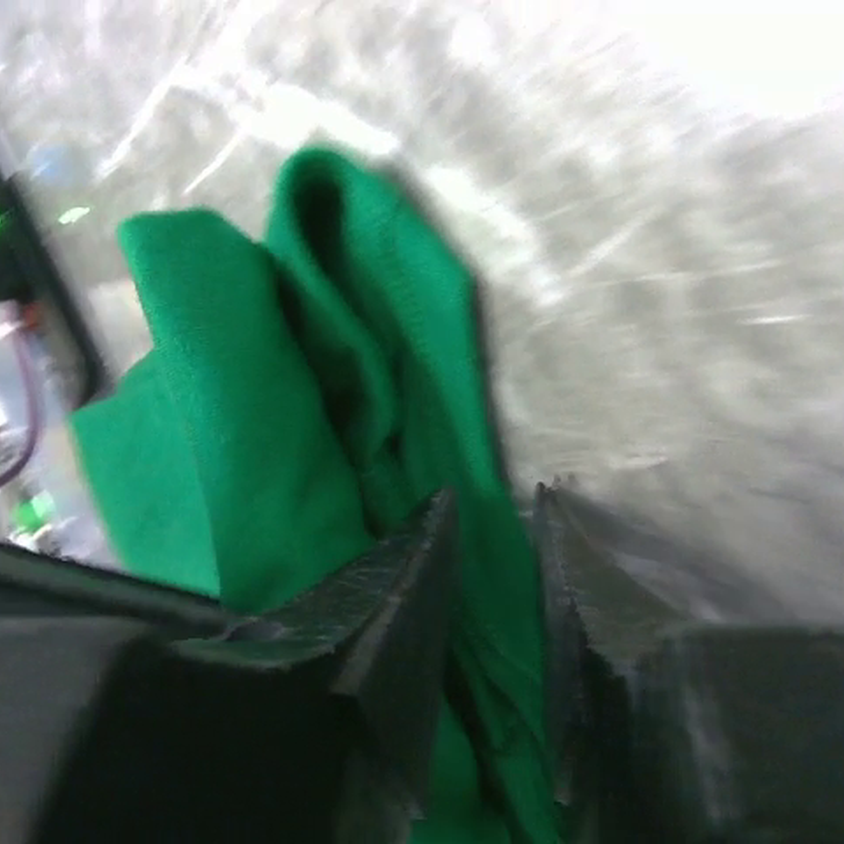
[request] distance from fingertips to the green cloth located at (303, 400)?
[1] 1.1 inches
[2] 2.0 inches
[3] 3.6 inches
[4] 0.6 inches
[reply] [2]
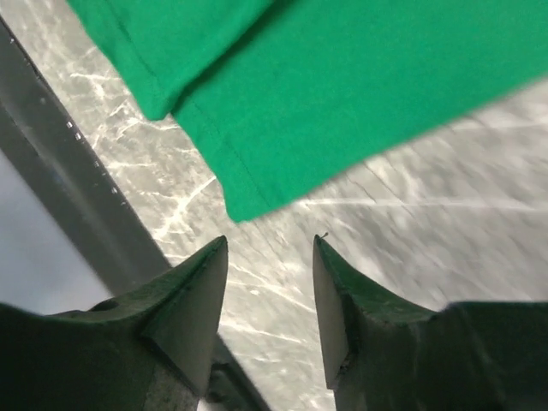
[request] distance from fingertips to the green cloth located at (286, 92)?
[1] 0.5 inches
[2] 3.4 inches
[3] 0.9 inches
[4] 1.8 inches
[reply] [2]
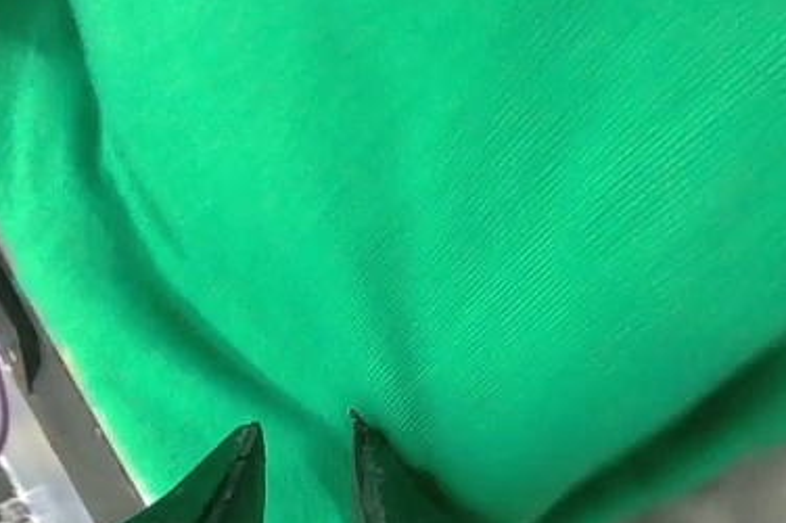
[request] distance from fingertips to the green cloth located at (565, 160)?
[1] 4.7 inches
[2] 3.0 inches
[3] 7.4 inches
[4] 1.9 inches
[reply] [2]
